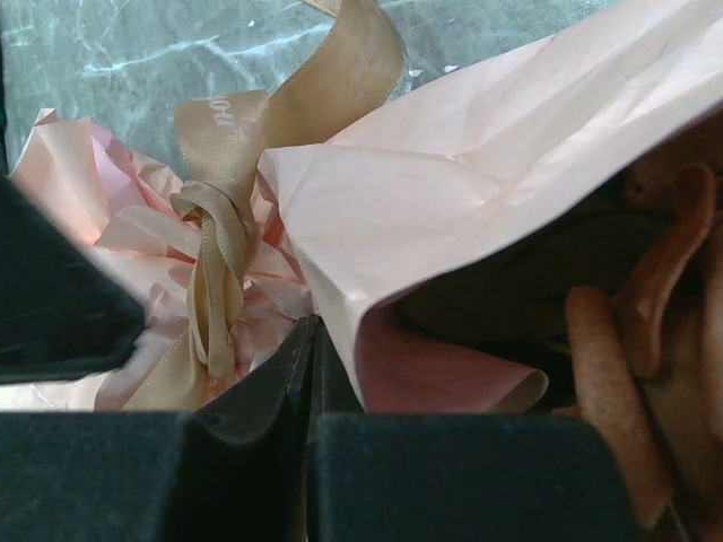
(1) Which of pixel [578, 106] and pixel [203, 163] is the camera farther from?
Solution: pixel [203, 163]
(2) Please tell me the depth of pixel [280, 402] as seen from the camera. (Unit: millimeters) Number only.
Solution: 82
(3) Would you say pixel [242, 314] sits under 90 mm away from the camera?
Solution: No
